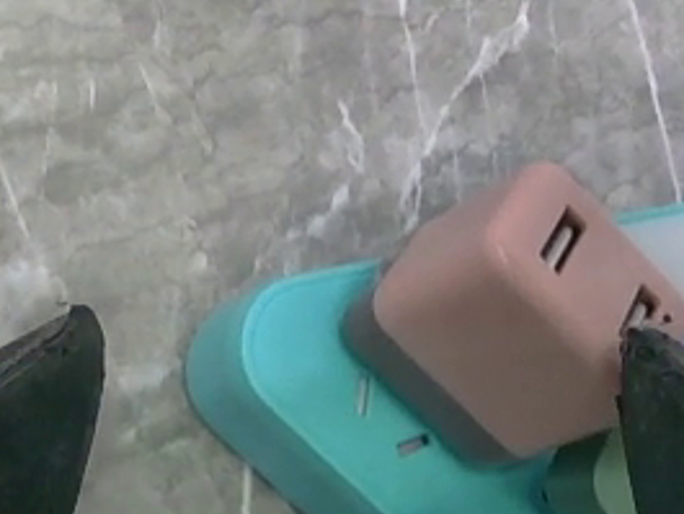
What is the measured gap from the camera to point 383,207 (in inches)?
9.83

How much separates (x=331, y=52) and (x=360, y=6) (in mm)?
21

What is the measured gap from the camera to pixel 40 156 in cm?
20.4

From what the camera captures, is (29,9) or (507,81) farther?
(507,81)

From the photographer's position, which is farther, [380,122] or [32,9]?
[380,122]

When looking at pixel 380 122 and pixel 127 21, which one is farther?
pixel 380 122

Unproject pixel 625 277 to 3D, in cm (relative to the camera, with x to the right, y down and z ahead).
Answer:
(4.6, 0.3, 16.0)

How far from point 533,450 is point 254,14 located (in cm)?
13.3

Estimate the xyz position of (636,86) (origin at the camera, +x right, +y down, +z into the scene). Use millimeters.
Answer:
(99, -57, 333)

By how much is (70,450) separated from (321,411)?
0.177ft

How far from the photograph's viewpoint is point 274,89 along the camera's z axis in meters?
0.245

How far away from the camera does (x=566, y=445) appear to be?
186 millimetres

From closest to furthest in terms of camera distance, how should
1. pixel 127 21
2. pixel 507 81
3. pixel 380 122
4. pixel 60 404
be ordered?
pixel 60 404 < pixel 127 21 < pixel 380 122 < pixel 507 81

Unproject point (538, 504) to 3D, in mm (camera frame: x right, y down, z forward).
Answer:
(39, 49, 200)

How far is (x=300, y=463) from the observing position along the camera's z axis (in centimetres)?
18.6

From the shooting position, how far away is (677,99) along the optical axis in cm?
34.5

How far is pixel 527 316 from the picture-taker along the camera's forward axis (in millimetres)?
154

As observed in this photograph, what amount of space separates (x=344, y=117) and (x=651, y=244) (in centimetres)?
8.2

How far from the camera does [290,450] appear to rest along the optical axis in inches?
7.26

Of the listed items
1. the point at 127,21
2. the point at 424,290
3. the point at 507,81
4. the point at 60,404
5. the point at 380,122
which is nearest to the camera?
the point at 60,404

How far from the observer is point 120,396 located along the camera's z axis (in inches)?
7.66

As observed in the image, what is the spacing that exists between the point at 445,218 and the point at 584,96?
159 millimetres
